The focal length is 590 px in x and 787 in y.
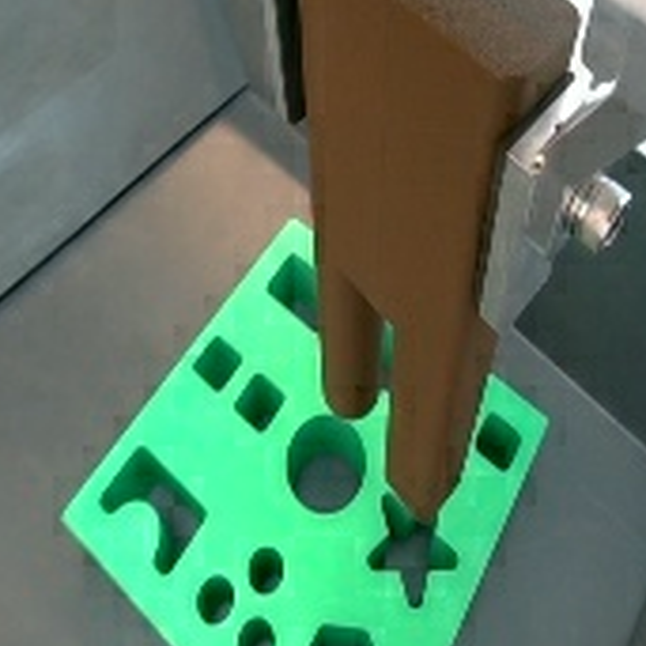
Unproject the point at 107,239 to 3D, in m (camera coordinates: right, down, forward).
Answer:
(-0.190, -0.056, 0.537)

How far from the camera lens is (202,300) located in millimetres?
508

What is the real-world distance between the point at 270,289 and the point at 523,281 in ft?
1.144

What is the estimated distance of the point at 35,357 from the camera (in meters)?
0.490

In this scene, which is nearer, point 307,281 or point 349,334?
point 349,334

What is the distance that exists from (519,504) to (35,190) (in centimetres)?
44.0

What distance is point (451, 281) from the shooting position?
0.432 ft

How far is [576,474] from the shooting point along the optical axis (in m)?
0.434

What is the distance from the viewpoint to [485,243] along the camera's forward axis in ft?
0.392

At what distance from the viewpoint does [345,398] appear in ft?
0.723

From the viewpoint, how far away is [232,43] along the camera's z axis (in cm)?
60.1

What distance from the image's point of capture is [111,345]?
1.616 ft

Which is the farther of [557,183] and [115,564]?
[115,564]

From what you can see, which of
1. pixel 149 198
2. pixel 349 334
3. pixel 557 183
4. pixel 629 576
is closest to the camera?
pixel 557 183

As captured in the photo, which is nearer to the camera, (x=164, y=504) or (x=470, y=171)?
(x=470, y=171)

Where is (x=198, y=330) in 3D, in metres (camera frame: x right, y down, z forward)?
(-0.101, 0.004, 0.496)

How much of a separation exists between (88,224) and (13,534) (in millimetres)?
209

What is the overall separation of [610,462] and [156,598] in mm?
330

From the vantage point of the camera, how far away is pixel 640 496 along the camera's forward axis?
0.425 m

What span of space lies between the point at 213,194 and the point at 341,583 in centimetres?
30.6

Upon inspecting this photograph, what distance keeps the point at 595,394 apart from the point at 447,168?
1.309 ft

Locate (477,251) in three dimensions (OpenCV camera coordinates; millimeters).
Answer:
(33, -11, 122)

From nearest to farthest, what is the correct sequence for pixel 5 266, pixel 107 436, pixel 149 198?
pixel 107 436
pixel 5 266
pixel 149 198
